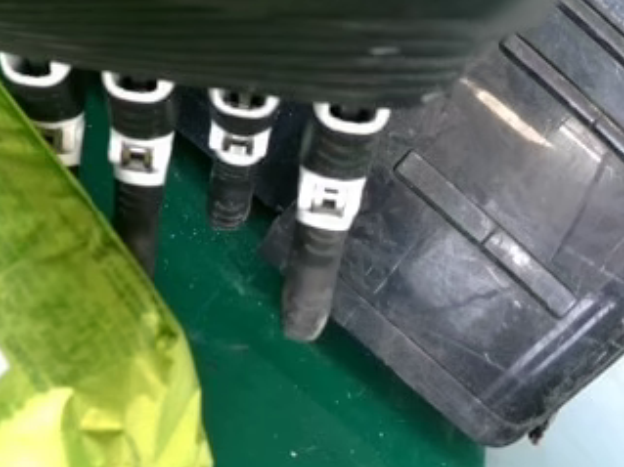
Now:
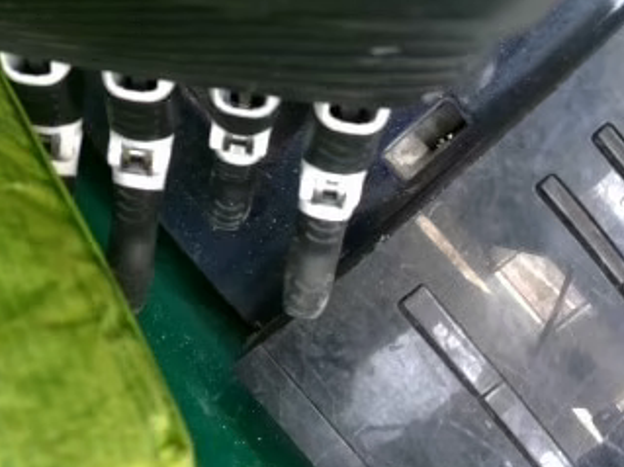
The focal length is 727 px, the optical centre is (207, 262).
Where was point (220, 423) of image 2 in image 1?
[255, 300]
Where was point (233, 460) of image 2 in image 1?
[270, 331]
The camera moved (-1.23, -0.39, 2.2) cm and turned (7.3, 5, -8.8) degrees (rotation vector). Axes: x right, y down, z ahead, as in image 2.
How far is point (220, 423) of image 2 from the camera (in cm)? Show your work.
In image 1: (255, 300)
Lens distortion: small
With the camera's turn undone = (255, 300) rotated by (-7.3, -5, 8.8) degrees = (178, 396)
Parallax in x = 178 - 220 = -42 px
Pixels from centre = 178 - 207 = -29 px
Depth = (focal length * move right - pixels from centre * move ahead) / parallax = (727 * (-1.23) - (-29) * 2.2) / (-42) = (-894.21 - (-63.8)) / (-42) = -830.41 / (-42) = 19.8 cm
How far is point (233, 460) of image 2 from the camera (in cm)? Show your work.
In image 1: (270, 331)
Lens distortion: small
With the camera's turn undone = (270, 331) rotated by (-7.3, -5, 8.8) degrees = (189, 430)
Parallax in x = 189 - 233 = -44 px
Pixels from centre = 189 - 207 = -18 px
Depth = (focal length * move right - pixels from centre * move ahead) / parallax = (727 * (-1.23) - (-18) * 2.2) / (-44) = (-894.21 - (-39.6)) / (-44) = -854.61 / (-44) = 19.4 cm
